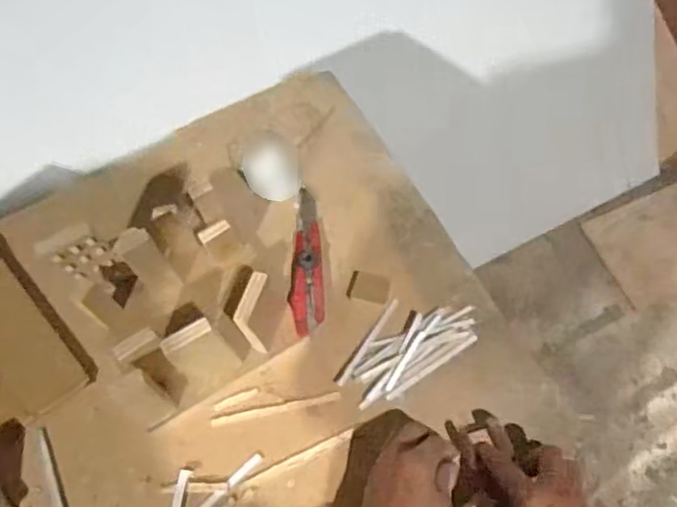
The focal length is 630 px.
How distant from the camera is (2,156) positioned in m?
1.26

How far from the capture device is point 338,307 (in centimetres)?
62.9

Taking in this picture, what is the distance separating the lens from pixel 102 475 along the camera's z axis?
56.6cm

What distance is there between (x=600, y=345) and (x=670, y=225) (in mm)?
345

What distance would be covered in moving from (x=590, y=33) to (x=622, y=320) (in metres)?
0.62

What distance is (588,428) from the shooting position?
121.5 centimetres

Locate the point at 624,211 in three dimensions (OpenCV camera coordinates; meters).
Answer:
(0.650, -0.094, 1.407)

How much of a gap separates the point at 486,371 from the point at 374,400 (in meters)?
0.11

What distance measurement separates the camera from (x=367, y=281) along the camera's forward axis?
63.6cm

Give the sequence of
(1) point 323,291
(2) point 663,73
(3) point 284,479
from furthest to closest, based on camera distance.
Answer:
(2) point 663,73 → (1) point 323,291 → (3) point 284,479

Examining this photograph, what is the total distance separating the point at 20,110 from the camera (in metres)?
1.26

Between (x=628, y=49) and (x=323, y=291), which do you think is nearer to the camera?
(x=323, y=291)

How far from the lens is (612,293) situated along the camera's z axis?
132.4 centimetres

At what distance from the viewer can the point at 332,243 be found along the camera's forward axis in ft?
2.20

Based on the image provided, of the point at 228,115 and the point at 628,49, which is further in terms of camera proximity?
the point at 628,49

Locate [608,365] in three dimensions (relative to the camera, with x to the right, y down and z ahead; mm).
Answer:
(558, 231, 1263)

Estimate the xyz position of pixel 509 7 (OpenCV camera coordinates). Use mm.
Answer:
(374, -533, 1384)

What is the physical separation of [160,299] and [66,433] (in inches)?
5.86

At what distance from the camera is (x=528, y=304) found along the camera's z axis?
1.32 meters

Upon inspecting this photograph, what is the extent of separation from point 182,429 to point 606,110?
3.971 ft

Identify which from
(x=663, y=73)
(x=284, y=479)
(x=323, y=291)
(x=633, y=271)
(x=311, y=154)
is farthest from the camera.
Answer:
(x=663, y=73)

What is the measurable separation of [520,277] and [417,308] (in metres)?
0.78
